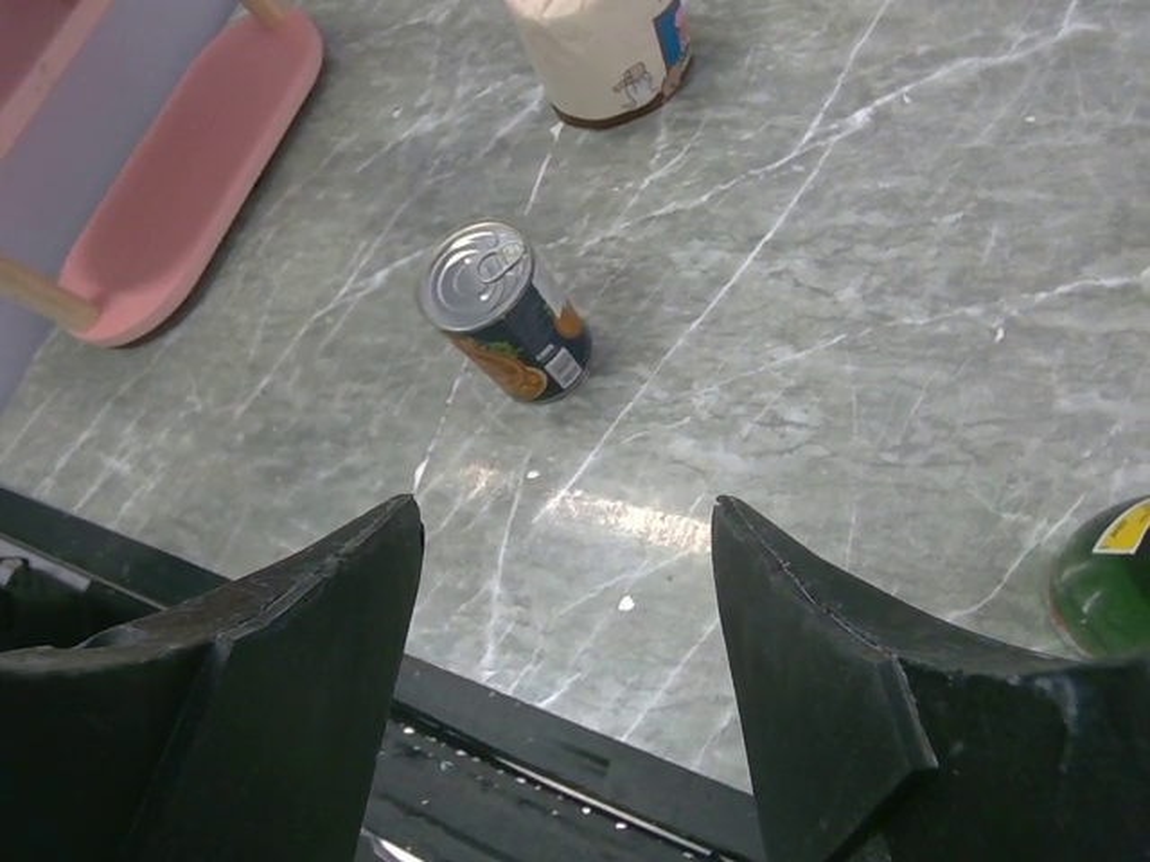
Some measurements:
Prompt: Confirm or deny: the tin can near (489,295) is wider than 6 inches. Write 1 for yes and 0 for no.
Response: 0

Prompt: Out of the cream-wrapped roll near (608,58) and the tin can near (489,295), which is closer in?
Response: tin can

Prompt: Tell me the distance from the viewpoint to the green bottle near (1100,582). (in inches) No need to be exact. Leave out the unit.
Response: 11

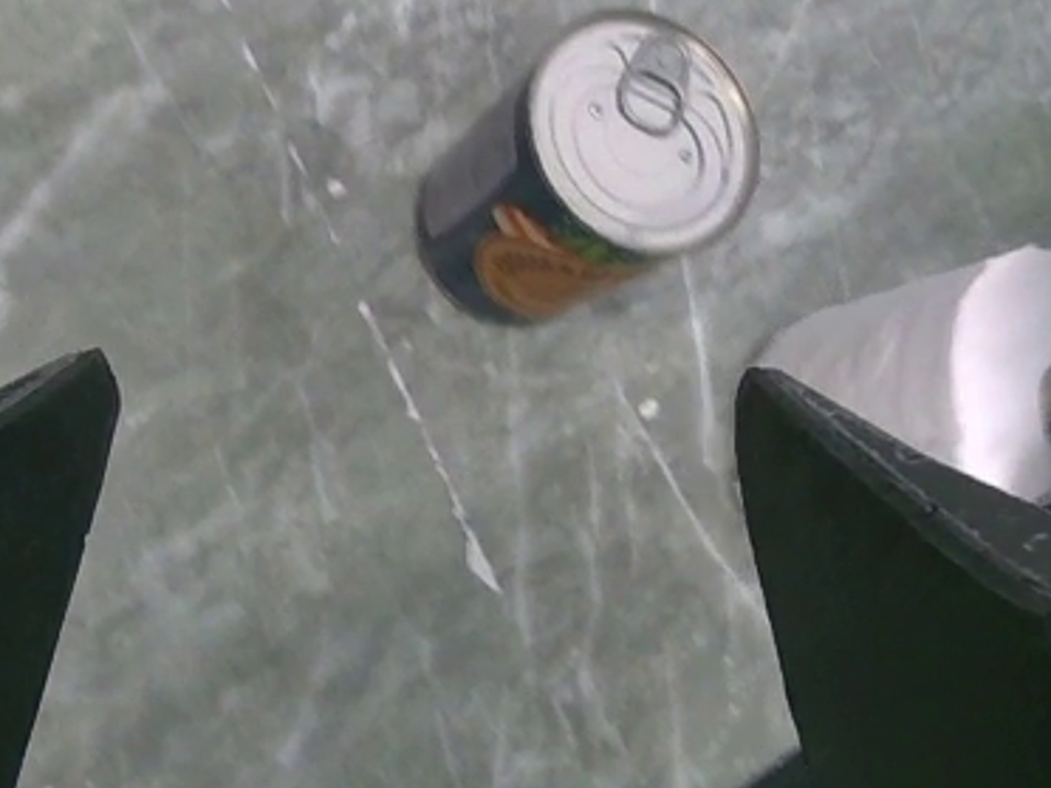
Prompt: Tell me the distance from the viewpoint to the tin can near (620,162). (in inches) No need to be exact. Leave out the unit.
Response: 12

